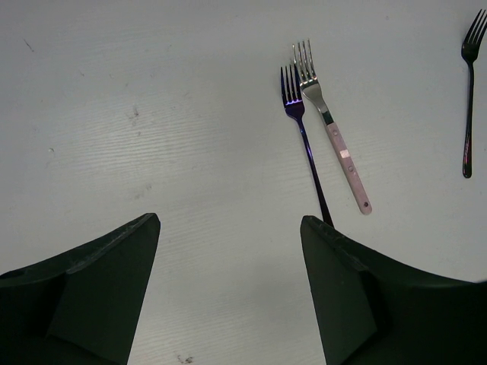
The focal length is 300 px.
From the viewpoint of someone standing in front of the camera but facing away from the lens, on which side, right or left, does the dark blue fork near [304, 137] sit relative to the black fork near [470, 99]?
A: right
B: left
B

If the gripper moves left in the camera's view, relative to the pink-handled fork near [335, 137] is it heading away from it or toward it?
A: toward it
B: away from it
B

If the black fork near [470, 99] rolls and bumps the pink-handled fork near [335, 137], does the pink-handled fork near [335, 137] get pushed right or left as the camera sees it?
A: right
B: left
B

